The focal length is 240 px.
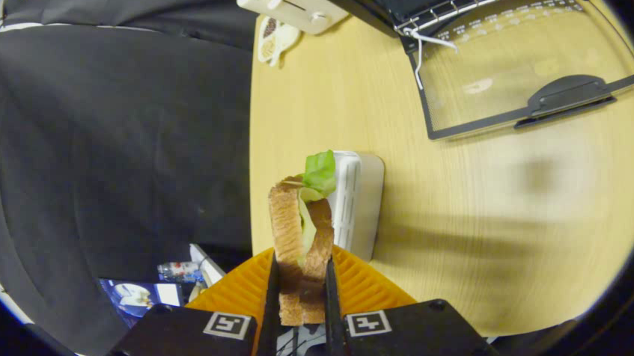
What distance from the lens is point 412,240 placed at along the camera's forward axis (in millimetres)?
220

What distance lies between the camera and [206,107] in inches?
31.26

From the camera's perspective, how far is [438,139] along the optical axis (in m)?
0.200

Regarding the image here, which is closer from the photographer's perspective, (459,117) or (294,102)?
(459,117)

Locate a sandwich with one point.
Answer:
[299, 233]

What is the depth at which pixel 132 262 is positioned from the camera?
2.788 ft

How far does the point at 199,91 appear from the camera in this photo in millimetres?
749

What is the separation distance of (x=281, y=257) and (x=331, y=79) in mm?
314

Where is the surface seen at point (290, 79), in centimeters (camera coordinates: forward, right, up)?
(43.6, -5.2, 22.1)

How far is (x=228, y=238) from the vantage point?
1.084 meters

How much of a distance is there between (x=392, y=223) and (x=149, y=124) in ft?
2.891

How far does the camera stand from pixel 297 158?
1.290ft

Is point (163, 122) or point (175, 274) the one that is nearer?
point (163, 122)

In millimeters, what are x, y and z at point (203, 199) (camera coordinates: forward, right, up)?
(955, -482, -115)

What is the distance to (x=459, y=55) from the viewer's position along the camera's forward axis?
0.184 metres

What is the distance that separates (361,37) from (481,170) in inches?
10.63

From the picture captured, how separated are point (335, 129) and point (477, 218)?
22.8cm

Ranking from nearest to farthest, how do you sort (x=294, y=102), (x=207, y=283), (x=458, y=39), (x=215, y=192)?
(x=458, y=39)
(x=294, y=102)
(x=207, y=283)
(x=215, y=192)
